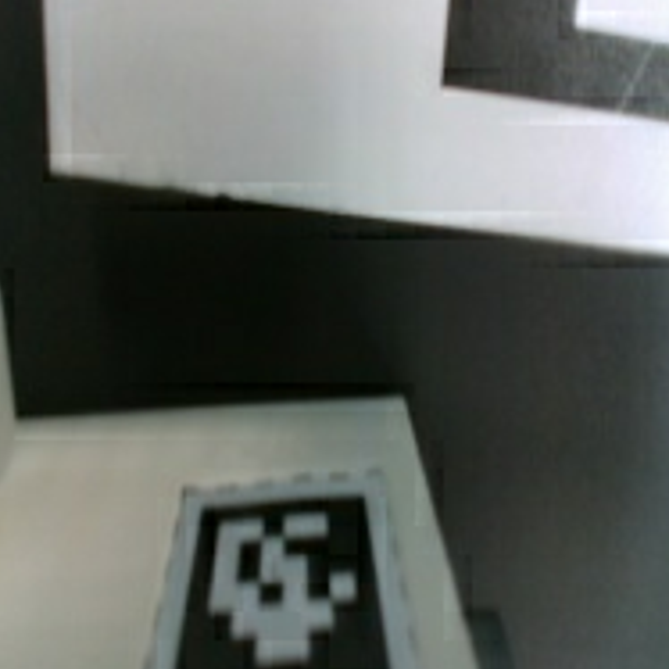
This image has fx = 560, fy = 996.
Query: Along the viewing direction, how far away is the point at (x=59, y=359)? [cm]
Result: 8.2 centimeters from the camera.
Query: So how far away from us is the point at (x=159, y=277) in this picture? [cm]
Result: The depth is 8.1 centimeters.
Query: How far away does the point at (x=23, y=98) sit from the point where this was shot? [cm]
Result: Roughly 7.5 centimeters.
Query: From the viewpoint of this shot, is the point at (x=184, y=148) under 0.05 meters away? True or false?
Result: False
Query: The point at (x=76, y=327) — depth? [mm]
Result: I'd estimate 82 millimeters.
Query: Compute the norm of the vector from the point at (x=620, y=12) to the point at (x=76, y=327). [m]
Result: Straight line: 0.081 meters.
